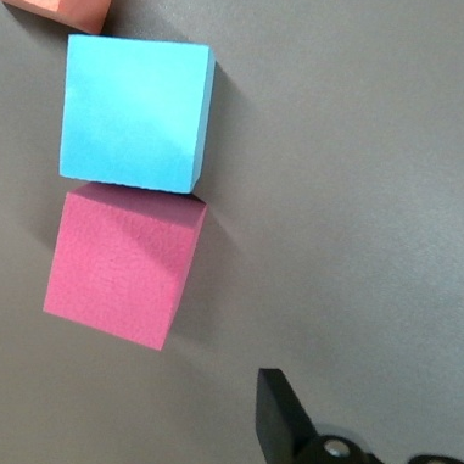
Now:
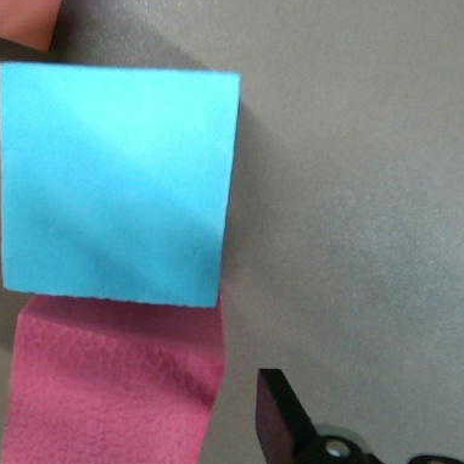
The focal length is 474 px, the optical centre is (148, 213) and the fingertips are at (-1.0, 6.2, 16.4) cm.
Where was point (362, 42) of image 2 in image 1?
[312, 38]
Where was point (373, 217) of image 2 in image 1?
[319, 162]
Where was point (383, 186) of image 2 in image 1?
[326, 140]
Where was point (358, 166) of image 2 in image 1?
[309, 125]
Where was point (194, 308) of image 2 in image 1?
[177, 195]
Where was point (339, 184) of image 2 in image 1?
[294, 137]
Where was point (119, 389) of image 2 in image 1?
[125, 246]
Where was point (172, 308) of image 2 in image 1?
[163, 195]
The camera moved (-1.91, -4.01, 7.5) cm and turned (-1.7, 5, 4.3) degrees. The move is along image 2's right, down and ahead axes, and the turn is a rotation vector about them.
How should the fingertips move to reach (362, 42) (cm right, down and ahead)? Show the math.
Same point in image 1: (312, 38)
Lens distortion: small
Corrected for the turn = (312, 38) rotated by (1.7, -5, -4.3) degrees = (255, 16)
Parallax in x = 255 - 362 = -107 px
Pixels from centre = 255 - 148 = 107 px
Depth = (focal length * move right - pixels from centre * move ahead) / parallax = (474 * (-1.91) - 107 * 7.5) / (-107) = (-905.34 - 802.5) / (-107) = -1707.84 / (-107) = 16.0 cm
Right of the camera = (x - centre x) * depth / focal length = (362 - 148) * 16.0 / 474 = 7.2 cm
Down from the camera = (y - centre y) * depth / focal length = (42 - 213) * 16.0 / 474 = -5.8 cm
Offset = (right, down, depth) - fingertips = (7.2, -5.8, 16.0) - (-1.0, 6.2, 16.4) = (8.2, -12.0, -0.4) cm
Would closing now pinch that exact spot? no
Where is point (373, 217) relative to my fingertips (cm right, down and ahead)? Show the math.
Same point in image 1: (319, 162)
Lens distortion: small
Corrected for the turn = (319, 162) rotated by (1.7, -5, -4.3) degrees = (269, 138)
Parallax in x = 269 - 373 = -104 px
Pixels from centre = 269 - 148 = 121 px
Depth = (focal length * move right - pixels from centre * move ahead) / parallax = (474 * (-1.91) - 121 * 7.5) / (-104) = (-905.34 - 907.5) / (-104) = -1812.84 / (-104) = 17.4 cm
Right of the camera = (x - centre x) * depth / focal length = (373 - 148) * 17.4 / 474 = 8.3 cm
Down from the camera = (y - centre y) * depth / focal length = (217 - 213) * 17.4 / 474 = 0.1 cm
Offset = (right, down, depth) - fingertips = (8.3, 0.1, 17.4) - (-1.0, 6.2, 16.4) = (9.3, -6.1, 1.0) cm
Would closing now pinch that exact spot? no
